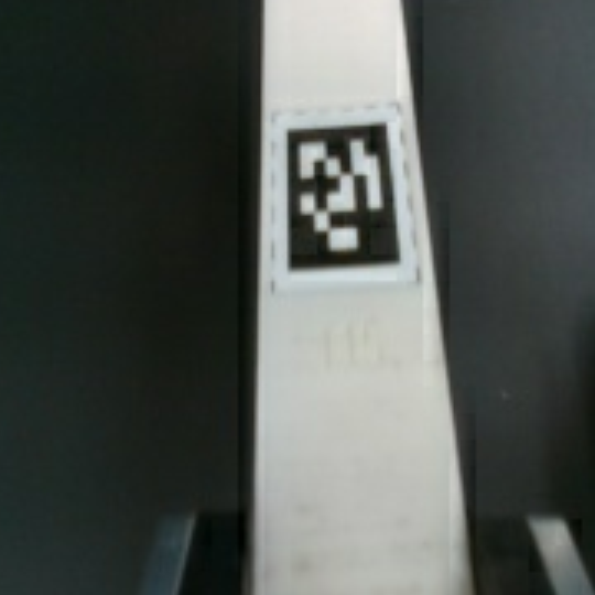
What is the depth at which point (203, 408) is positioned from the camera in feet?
0.602

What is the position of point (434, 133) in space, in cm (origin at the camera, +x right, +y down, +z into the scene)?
(5.2, -3.5, 19.4)

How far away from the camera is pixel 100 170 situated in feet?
0.634

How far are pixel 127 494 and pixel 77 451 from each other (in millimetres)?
19

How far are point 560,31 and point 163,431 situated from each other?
0.563ft

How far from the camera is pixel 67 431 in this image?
183 millimetres

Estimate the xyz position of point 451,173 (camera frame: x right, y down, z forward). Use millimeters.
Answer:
(58, -26, 192)

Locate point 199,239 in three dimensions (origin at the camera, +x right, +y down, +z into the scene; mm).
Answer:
(-35, -12, 190)

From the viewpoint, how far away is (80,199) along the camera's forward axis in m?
0.192

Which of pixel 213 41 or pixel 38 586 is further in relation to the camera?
pixel 213 41

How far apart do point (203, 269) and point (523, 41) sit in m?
0.132

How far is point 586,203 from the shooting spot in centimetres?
19.1

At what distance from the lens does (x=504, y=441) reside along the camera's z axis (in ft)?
0.595

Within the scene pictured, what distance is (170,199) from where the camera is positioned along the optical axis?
192mm

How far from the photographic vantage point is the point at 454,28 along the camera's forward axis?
7.82 inches

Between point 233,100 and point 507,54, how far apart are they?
10.6cm

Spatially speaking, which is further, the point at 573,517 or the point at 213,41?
the point at 213,41

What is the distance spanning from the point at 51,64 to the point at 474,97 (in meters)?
0.159

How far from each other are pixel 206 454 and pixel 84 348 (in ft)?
0.156

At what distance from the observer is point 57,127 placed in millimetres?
195
